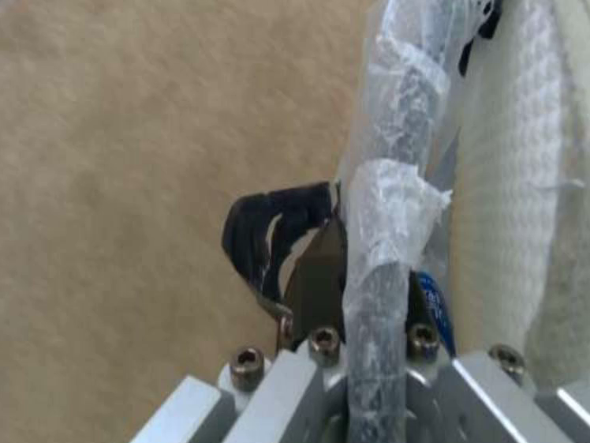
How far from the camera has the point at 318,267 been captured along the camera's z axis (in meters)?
0.119

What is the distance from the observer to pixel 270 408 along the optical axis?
7.3 cm

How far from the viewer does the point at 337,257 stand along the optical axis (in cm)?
12.2

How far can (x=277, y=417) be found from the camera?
0.071 meters
